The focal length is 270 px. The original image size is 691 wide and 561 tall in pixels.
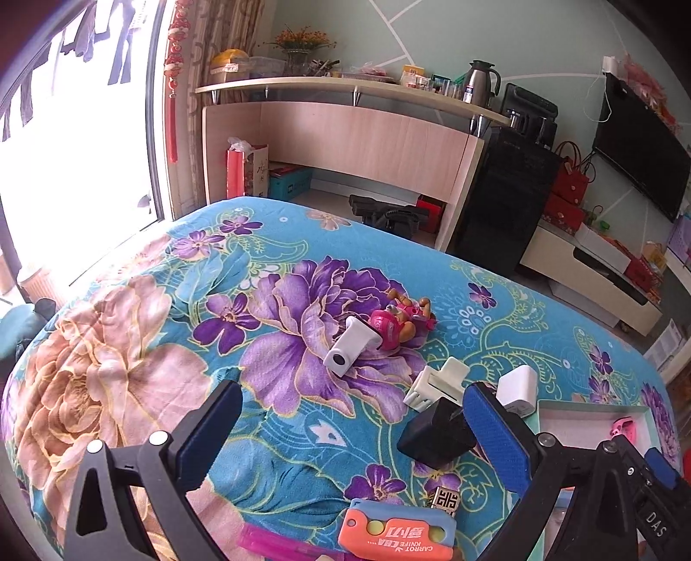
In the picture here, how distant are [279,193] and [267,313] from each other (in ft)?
4.412

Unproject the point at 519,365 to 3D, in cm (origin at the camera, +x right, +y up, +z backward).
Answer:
(19.7, -7.1, -25.8)

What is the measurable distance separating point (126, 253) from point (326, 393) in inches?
13.69

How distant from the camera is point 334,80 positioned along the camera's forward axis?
2.266 feet

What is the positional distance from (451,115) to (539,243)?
0.850 metres

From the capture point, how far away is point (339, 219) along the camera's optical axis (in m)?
0.436

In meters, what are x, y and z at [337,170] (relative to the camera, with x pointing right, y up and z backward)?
(-0.075, 0.764, -1.372)

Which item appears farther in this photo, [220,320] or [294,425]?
[220,320]

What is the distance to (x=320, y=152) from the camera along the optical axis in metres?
1.328

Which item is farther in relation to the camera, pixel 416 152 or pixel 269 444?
pixel 416 152

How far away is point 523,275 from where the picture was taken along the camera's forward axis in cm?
129.1

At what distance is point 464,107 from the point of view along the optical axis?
0.626 meters

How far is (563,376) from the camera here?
0.249 m

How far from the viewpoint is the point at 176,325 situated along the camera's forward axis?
22.1 cm

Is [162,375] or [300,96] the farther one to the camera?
[300,96]

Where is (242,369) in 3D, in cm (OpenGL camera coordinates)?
(-9.2, -5.5, -20.8)

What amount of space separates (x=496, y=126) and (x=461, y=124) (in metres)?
0.379

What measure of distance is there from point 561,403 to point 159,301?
43.6 cm

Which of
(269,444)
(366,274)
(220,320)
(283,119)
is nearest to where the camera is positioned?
(269,444)

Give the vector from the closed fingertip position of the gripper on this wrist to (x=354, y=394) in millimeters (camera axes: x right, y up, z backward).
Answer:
(4, -40, -83)

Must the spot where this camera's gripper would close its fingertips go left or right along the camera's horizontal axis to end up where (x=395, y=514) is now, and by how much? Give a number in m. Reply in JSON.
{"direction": "right", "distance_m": 0.028}

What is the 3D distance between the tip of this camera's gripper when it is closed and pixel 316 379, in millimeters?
96

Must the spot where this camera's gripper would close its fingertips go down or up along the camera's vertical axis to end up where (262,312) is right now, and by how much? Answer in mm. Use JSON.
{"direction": "up", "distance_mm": 27}

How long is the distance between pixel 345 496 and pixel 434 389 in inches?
4.16

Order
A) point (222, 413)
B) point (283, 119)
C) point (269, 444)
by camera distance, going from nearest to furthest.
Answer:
point (222, 413) < point (269, 444) < point (283, 119)

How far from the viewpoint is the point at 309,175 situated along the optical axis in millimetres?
1591

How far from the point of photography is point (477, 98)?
77.6 centimetres
